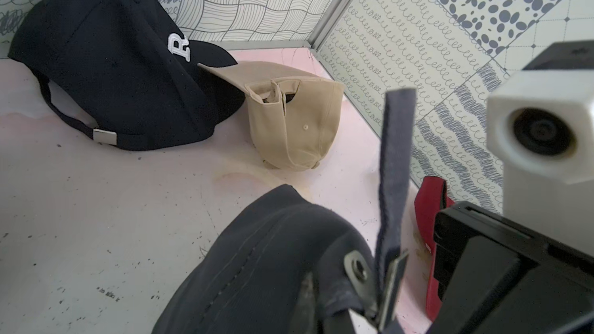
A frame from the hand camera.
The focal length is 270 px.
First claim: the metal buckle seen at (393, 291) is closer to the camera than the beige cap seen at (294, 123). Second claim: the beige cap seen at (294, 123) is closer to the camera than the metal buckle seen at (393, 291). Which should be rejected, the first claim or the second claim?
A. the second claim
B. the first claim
A
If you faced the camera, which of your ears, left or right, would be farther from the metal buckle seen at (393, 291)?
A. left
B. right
B
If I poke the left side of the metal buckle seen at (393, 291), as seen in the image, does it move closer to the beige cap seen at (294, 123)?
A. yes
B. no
B
